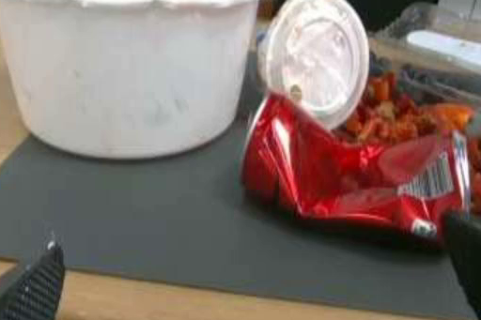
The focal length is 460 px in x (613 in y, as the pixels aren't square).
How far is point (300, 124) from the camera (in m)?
0.302
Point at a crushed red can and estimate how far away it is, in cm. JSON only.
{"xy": [322, 176], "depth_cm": 30.1}
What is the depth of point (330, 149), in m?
0.308
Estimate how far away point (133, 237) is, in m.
0.281
